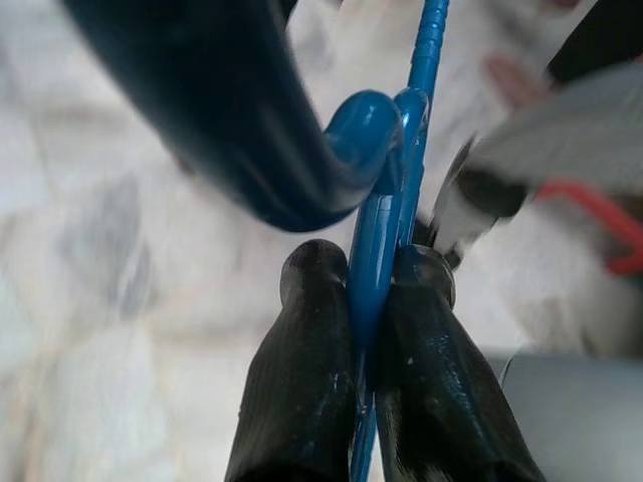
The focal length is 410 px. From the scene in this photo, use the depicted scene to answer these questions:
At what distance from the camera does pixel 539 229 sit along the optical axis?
0.902m

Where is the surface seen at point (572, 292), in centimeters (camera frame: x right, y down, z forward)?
(53.6, 11.2, 88.6)

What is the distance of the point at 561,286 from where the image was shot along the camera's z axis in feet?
2.899

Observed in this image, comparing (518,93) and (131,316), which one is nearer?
(131,316)

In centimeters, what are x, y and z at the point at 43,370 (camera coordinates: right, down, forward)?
(-44.6, 20.4, 64.4)

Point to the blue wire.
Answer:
(416, 60)

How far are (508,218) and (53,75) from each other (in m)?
0.852

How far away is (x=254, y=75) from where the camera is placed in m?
0.052

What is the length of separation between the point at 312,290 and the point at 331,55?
2.877 feet

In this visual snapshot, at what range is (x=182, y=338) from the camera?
0.705 meters

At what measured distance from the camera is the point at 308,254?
8.6 cm

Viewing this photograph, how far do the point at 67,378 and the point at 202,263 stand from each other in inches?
10.80

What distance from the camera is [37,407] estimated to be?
63.3 cm

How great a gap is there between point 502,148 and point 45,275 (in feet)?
2.325

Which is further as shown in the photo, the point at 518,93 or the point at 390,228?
the point at 518,93

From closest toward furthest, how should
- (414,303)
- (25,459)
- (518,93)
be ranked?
(414,303) → (25,459) → (518,93)

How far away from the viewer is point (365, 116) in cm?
7.2

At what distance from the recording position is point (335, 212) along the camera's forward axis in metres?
0.070
